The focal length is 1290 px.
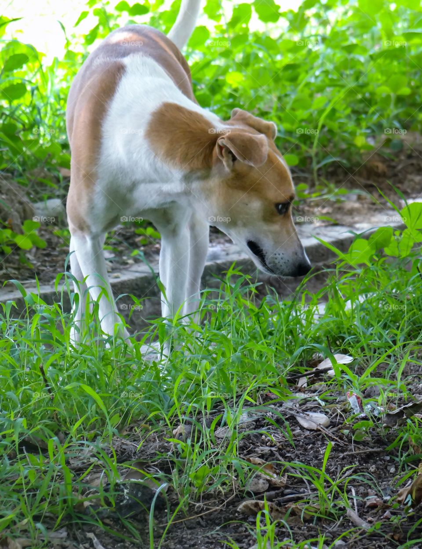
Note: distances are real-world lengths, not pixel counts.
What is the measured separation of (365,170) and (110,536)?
9.47 meters

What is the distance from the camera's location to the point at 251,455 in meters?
4.54

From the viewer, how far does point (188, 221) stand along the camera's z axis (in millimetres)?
7754

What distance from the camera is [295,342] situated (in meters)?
5.95

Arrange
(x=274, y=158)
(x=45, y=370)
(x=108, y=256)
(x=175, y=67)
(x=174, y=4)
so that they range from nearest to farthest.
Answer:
(x=45, y=370) → (x=274, y=158) → (x=175, y=67) → (x=108, y=256) → (x=174, y=4)

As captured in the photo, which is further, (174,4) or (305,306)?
(174,4)

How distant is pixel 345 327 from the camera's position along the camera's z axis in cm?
615

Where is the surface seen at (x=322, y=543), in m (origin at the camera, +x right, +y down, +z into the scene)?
(0.30, 0.73, 3.50)

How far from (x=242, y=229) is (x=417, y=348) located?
133 centimetres

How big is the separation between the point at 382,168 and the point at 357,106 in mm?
940

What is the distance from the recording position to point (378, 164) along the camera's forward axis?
12945 millimetres

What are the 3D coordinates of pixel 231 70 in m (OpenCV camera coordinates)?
(0.20, -2.07, 13.10)

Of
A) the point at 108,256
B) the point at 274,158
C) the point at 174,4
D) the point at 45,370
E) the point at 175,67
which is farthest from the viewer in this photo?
the point at 174,4

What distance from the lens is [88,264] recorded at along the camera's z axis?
22.7ft

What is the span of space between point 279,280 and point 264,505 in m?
6.14

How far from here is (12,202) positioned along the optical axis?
9172mm

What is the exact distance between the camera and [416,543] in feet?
11.9

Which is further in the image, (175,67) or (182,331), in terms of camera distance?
(175,67)

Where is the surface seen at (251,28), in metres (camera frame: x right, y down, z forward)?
(0.52, -3.16, 16.56)

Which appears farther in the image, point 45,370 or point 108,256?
point 108,256

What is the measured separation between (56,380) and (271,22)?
819cm

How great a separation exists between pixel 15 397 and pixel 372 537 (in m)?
1.36

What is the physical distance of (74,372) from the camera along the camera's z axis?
4949 mm
